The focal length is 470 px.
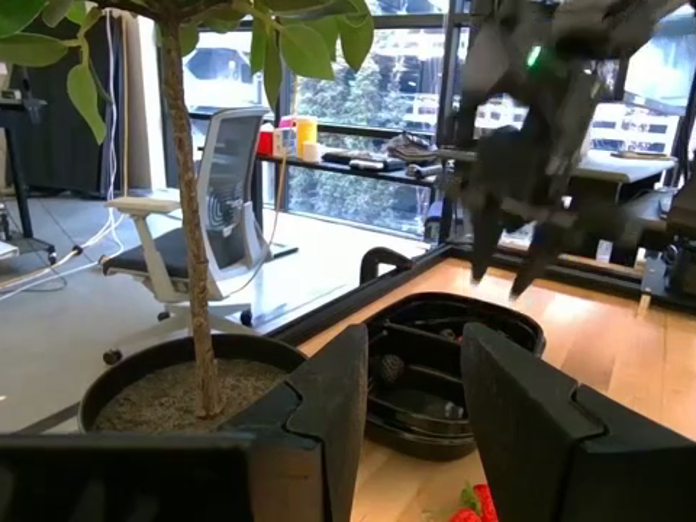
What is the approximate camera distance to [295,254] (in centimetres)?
340.6

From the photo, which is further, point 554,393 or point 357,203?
point 357,203

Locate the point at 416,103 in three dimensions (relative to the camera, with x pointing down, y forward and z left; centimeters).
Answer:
(-115.0, 341.6, -50.6)

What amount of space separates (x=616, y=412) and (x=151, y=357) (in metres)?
0.277

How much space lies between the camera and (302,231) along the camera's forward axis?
3.884 meters

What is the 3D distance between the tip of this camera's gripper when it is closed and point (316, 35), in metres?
0.137

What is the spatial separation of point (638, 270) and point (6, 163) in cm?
406.2

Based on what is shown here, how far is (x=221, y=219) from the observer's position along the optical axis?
1.887 m

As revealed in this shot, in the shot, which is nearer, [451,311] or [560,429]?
[560,429]

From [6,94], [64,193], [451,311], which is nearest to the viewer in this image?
[451,311]

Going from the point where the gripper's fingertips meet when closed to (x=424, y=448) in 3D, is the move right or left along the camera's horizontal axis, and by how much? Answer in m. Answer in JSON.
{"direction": "right", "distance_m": 0.039}

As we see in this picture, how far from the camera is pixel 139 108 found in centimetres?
406.7

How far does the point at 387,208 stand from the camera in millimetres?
3585

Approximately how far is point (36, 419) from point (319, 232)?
247.2 centimetres

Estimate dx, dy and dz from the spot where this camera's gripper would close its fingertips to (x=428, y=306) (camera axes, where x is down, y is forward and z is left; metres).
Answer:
(0.030, 0.401, -0.072)

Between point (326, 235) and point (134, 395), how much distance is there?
353.2cm

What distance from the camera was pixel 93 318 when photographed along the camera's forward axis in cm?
243.0

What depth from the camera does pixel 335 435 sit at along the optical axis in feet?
0.220

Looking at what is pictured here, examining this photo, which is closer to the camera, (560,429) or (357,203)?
(560,429)

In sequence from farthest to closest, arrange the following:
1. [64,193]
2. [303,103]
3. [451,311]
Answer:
[64,193]
[303,103]
[451,311]

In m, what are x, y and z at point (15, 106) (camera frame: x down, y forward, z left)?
(-0.992, 3.115, 2.133)

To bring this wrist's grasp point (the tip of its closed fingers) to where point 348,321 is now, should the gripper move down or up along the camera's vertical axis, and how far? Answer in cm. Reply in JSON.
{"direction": "down", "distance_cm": 5.0}

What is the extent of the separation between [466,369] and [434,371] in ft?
1.156

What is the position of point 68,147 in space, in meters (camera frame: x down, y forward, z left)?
(-0.975, 4.136, 2.387)

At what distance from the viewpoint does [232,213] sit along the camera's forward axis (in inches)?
77.37

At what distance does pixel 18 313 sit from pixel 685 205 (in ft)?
9.221

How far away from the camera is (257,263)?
2053mm
